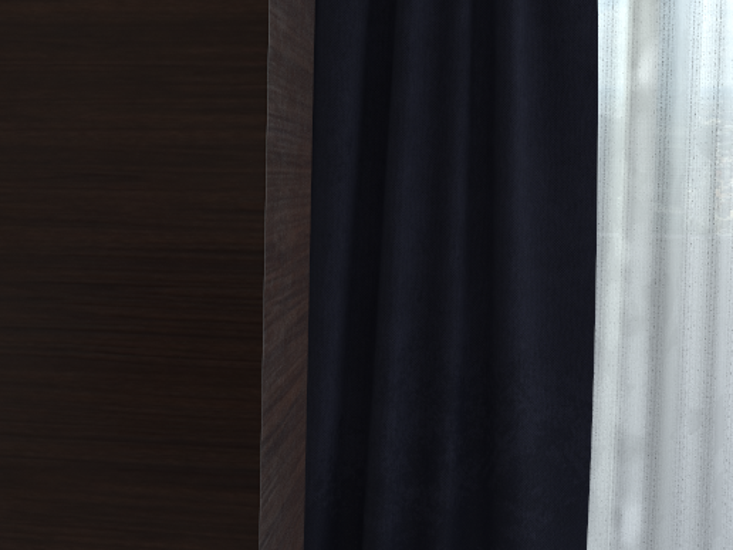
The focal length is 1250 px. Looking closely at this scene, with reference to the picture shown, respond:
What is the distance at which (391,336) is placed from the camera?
10.4 ft

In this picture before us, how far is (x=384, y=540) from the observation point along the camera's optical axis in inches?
126

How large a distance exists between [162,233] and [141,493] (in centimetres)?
34

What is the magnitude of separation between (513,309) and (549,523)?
555 millimetres

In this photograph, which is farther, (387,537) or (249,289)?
(387,537)

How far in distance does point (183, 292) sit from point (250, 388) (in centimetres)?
15

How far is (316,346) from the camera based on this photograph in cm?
318

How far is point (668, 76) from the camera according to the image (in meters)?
3.13

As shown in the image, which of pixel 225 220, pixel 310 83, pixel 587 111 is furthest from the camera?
pixel 587 111

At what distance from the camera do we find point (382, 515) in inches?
126

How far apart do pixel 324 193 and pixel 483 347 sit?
0.57 meters

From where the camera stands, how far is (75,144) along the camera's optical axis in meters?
1.58

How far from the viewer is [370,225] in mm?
3251

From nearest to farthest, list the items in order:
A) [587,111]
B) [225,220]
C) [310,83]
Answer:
1. [225,220]
2. [310,83]
3. [587,111]

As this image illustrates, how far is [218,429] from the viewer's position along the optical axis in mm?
1593

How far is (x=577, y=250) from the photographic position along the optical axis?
10.4 ft

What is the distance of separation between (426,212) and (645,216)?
544mm

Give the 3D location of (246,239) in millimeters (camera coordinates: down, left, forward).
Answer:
(-45, 151, 1570)

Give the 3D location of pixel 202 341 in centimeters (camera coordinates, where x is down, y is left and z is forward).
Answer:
(8, 21, 159)

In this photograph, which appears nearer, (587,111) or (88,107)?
(88,107)

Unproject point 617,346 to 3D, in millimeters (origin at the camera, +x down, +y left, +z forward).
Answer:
(181, -638, 3276)

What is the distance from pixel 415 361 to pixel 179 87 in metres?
1.76
